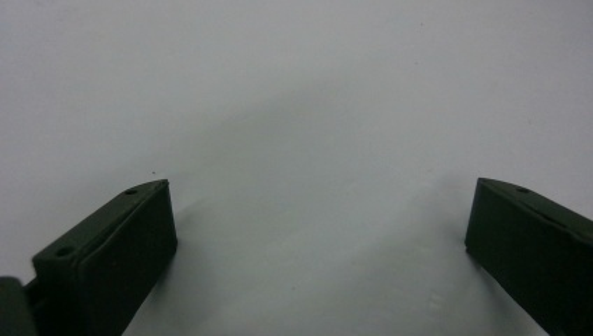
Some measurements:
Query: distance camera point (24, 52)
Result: It's 142 millimeters away.
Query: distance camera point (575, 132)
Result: It's 131 millimeters away.
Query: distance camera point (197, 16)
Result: It's 155 millimeters away.
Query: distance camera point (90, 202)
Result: It's 114 millimeters away.
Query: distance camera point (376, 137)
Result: It's 126 millimeters away.
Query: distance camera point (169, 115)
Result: It's 129 millimeters away.
